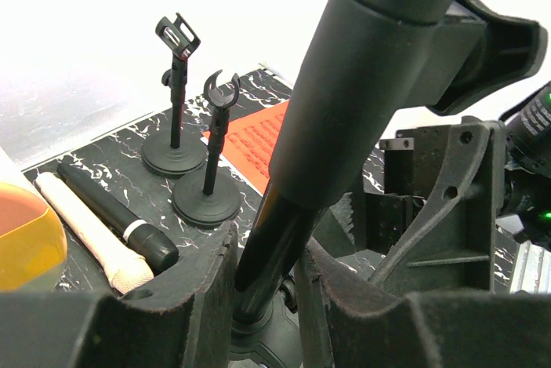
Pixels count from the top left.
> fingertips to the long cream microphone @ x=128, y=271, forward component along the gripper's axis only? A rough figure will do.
0.10 metres
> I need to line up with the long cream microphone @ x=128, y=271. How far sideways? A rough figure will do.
0.17 metres left
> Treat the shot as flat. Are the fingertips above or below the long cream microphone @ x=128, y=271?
above
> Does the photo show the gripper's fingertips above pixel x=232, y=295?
yes
